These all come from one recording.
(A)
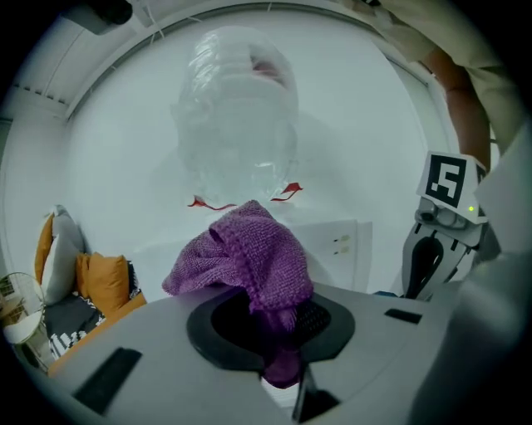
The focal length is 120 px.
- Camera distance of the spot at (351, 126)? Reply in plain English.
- The z-distance from the camera to the spot at (351, 126) is 447 mm.
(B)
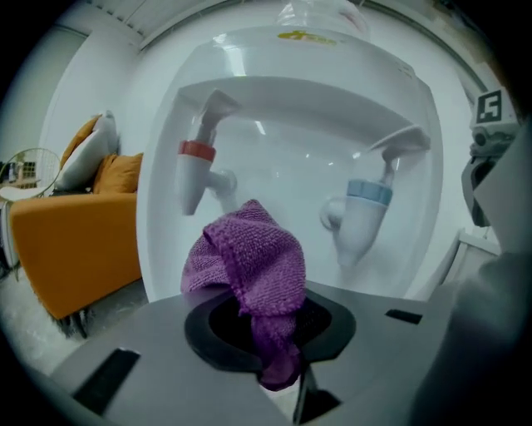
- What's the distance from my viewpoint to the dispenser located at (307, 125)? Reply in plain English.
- From the lens, the dispenser located at (307, 125) is about 394 mm away.
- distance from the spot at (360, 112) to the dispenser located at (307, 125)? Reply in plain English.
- A straight line from the spot at (360, 112) to the dispenser located at (307, 125) would be 233 mm long.
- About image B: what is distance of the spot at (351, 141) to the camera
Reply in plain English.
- The spot at (351, 141) is at a depth of 369 mm.
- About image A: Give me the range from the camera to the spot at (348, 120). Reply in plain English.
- Seen from the camera, the spot at (348, 120) lies at a depth of 445 mm.
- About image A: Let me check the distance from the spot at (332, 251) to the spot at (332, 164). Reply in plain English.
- The direct distance between the spot at (332, 251) and the spot at (332, 164) works out to 357 mm.
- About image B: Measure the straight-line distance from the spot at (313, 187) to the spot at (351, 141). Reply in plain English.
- The distance of the spot at (313, 187) from the spot at (351, 141) is about 237 mm.
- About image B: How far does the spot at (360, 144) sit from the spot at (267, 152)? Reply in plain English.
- Straight-line distance, the spot at (267, 152) to the spot at (360, 144): 353 mm.
